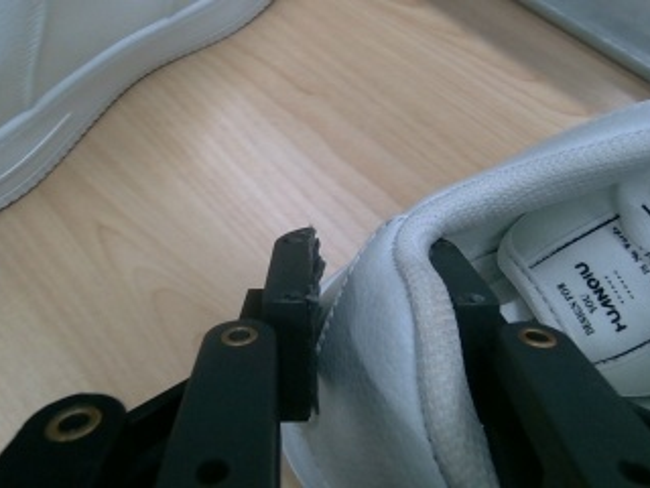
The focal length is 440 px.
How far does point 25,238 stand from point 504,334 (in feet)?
0.746

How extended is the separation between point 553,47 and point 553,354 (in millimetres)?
249

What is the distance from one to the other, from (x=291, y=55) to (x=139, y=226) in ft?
0.423

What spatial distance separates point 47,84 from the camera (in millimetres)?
198

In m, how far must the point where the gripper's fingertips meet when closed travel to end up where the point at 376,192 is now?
0.115

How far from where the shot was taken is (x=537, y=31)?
0.850 ft

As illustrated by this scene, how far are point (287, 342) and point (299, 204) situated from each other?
144 millimetres

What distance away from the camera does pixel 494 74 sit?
24.7 cm

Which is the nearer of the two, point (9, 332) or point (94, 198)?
point (9, 332)

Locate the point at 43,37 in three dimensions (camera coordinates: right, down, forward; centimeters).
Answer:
(-11.7, -8.6, 18.3)

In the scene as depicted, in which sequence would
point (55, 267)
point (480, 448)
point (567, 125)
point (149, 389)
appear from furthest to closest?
point (567, 125) > point (55, 267) > point (149, 389) > point (480, 448)

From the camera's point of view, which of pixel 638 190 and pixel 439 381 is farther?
pixel 638 190

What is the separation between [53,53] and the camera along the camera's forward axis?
7.54 inches

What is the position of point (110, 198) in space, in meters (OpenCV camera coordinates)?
(-0.108, -0.023, 0.222)

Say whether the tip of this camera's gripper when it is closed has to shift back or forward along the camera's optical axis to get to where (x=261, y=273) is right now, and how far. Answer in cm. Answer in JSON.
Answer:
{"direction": "forward", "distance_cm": 9.4}

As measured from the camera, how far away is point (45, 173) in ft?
0.744

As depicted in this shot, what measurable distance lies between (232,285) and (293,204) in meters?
0.050

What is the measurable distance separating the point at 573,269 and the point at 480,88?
0.144 meters

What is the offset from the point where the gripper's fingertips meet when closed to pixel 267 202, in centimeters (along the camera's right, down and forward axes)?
(-3.8, -2.7, 10.8)

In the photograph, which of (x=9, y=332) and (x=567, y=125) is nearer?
(x=9, y=332)

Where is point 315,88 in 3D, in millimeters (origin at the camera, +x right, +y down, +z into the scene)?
(-5, -86, 246)

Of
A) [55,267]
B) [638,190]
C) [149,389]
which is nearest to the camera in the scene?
[638,190]

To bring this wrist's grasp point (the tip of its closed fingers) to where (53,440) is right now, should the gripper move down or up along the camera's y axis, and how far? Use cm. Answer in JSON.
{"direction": "down", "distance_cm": 1.8}

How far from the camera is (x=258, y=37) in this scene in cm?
26.0

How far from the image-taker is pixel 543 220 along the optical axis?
14.0cm

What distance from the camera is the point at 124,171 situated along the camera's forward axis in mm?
228

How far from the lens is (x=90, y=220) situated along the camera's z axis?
0.715 ft
